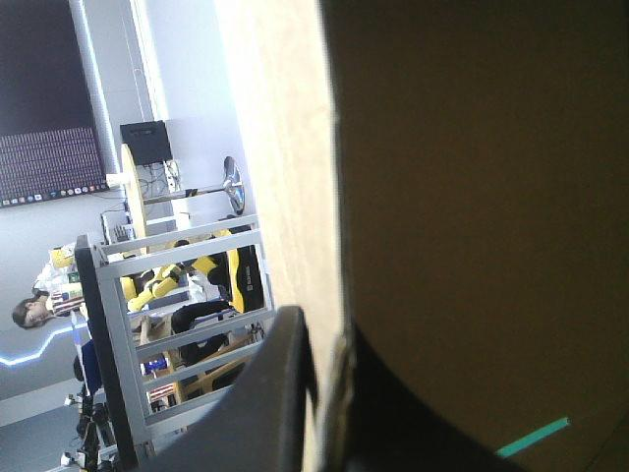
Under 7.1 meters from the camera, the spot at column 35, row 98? yes
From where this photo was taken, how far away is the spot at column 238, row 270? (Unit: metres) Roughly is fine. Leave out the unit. 2.9
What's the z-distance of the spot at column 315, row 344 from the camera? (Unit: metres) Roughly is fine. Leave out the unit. 0.1
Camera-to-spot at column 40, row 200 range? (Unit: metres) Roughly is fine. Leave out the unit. 4.1
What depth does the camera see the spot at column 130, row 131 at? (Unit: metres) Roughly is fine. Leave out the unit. 3.9
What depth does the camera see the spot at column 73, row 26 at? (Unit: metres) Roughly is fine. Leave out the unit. 4.1
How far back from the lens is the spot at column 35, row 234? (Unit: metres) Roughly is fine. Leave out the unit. 4.1
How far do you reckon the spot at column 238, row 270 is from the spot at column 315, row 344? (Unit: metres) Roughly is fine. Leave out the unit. 2.8
